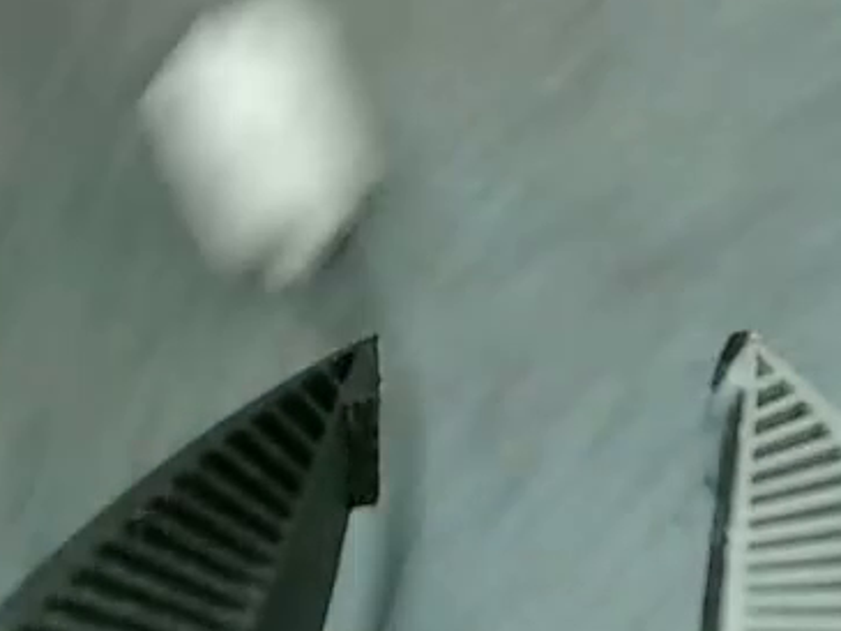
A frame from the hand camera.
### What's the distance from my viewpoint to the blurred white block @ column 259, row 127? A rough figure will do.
22 centimeters

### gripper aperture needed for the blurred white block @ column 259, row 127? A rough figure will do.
5 centimeters

